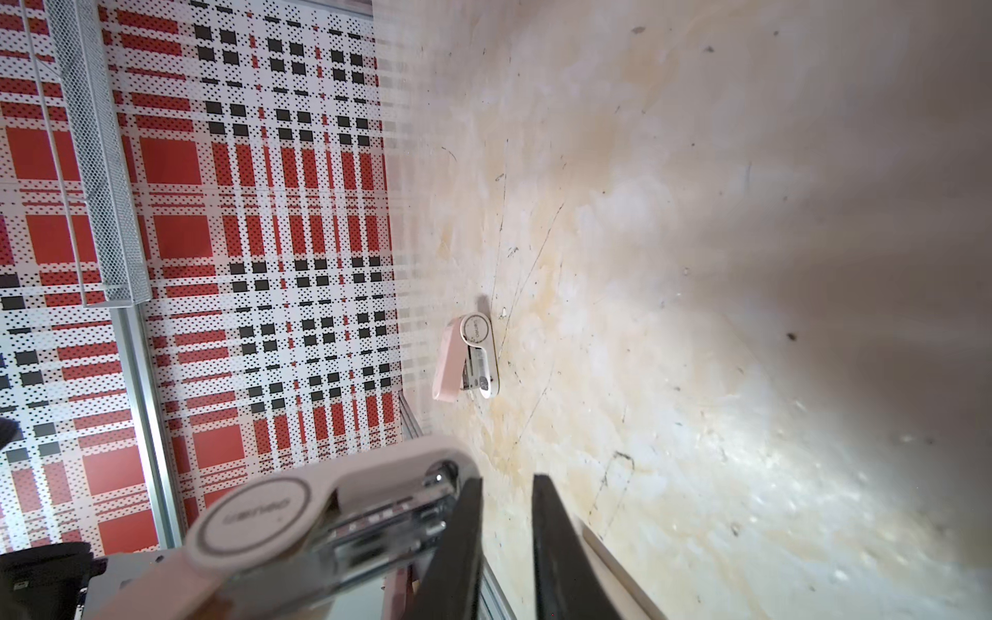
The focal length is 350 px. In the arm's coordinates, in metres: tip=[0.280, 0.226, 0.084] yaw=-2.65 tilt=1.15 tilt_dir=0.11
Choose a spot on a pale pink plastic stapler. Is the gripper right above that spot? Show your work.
Pale pink plastic stapler: at (466, 354)
Spot straight below the gripper: (686, 437)
Error right in the picture ≈ -0.183 m
Error up in the picture ≈ -0.011 m (as if seen from straight overhead; perspective puts the point's pixel above the landing spot)
Picture right, in the arm's axes = (cos(yaw), sin(yaw)) = (cos(-2.65), sin(-2.65)) = (-0.882, -0.472)
Picture up, in the arm's axes = (-sin(yaw), cos(yaw)) = (0.472, -0.882)
Move = error right · picture right + error up · picture up = -0.183 · (-0.882, -0.472) + (-0.011) · (0.472, -0.882) = (0.156, 0.096) m
Goal = tip + move = (0.280, 0.226) + (0.156, 0.096) = (0.436, 0.322) m
Distance to move = √(0.156² + 0.096²) = 0.183 m
Lined up (within 0.02 m)? 0.183 ≥ 0.02, so no
